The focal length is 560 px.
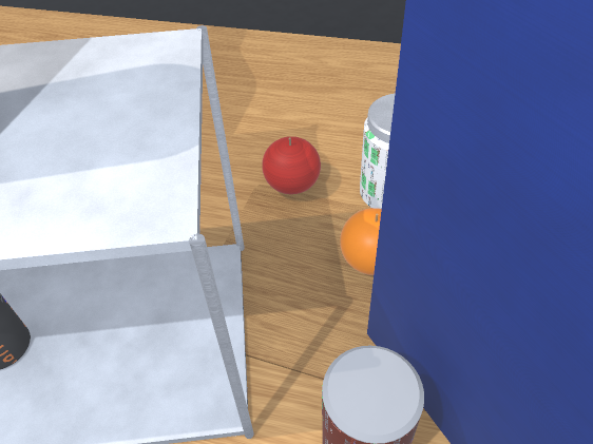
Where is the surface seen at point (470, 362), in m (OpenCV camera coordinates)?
(0.122, 0.098, 0.391)

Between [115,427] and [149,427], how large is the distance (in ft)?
0.098

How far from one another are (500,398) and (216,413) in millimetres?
247

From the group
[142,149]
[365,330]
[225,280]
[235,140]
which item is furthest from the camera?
[235,140]

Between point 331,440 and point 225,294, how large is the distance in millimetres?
207

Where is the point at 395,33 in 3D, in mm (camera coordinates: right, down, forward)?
(432, -827, 2422)

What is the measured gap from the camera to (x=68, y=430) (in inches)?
19.41

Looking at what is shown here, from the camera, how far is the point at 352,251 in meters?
0.563

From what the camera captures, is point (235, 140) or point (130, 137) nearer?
point (130, 137)

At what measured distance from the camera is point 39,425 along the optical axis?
49.7 centimetres

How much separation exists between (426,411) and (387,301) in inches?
4.43

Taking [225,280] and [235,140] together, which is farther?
[235,140]

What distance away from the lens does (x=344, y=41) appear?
2.977 feet

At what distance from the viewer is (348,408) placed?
1.298 ft

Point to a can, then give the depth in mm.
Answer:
(370, 408), 395 mm

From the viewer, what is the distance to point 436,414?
484 mm

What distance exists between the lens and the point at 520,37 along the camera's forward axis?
9.21 inches

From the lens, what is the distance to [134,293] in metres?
0.585
